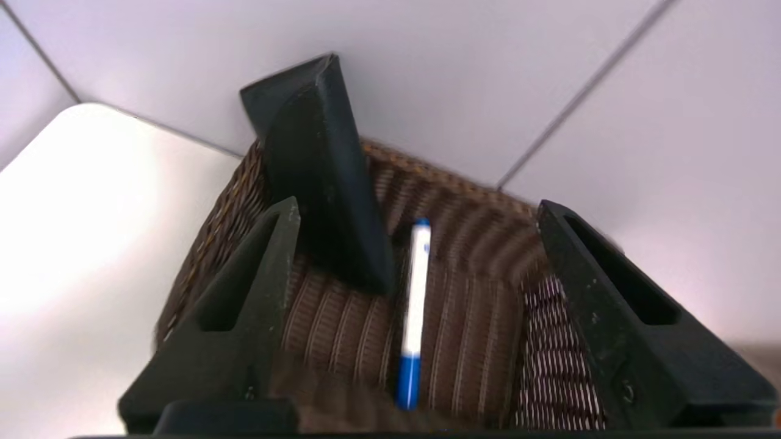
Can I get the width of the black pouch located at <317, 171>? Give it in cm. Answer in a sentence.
Side to side, the width of the black pouch located at <317, 171> is about 7.3 centimeters.
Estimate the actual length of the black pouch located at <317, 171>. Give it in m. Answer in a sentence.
The overall length of the black pouch located at <317, 171> works out to 0.160 meters.
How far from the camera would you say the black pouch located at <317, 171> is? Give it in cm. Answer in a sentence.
The range from the camera to the black pouch located at <317, 171> is 25.5 centimeters.
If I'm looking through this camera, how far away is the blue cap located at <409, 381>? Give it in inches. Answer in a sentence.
The depth of the blue cap located at <409, 381> is 12.4 inches.
